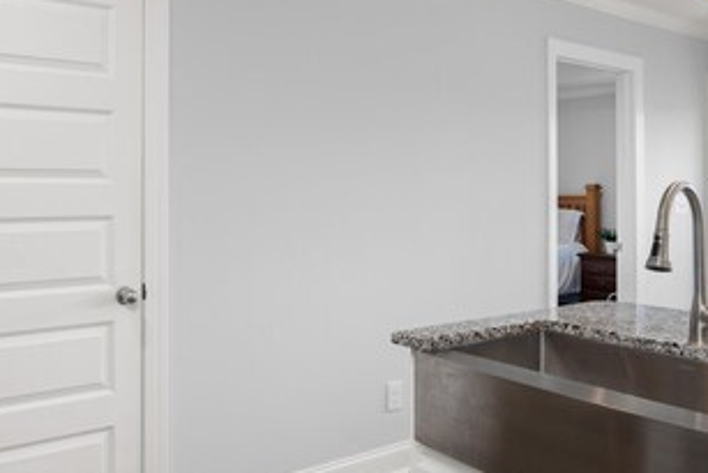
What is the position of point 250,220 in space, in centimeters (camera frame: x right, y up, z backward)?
(-44, 8, -296)

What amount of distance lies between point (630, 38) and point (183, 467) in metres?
3.89

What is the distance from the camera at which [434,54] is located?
363cm

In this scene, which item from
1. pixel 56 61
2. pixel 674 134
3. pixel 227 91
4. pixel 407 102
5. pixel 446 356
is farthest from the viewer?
pixel 674 134

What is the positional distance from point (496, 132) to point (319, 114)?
123cm

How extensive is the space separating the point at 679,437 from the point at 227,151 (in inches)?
78.5

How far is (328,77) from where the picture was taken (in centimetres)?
318

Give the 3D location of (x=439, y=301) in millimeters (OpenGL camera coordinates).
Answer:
(431, -317, -3729)

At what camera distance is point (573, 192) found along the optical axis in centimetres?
766

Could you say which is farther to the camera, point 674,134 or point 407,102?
point 674,134

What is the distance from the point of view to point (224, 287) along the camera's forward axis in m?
2.89

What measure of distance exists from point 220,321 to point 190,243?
1.14ft

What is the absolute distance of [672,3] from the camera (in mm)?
4662

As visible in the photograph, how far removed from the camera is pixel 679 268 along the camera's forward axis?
525 centimetres

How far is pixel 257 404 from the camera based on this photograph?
3.02m

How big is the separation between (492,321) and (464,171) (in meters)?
1.81

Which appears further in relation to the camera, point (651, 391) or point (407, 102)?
point (407, 102)

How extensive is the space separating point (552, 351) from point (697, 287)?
464 mm

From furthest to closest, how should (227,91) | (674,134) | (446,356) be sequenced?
(674,134)
(227,91)
(446,356)

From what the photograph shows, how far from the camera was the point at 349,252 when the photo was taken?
3.32 meters

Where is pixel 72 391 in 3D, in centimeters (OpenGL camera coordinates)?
(-98, -53, -250)

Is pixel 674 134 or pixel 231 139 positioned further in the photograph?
pixel 674 134

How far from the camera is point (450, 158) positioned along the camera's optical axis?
3.73 meters
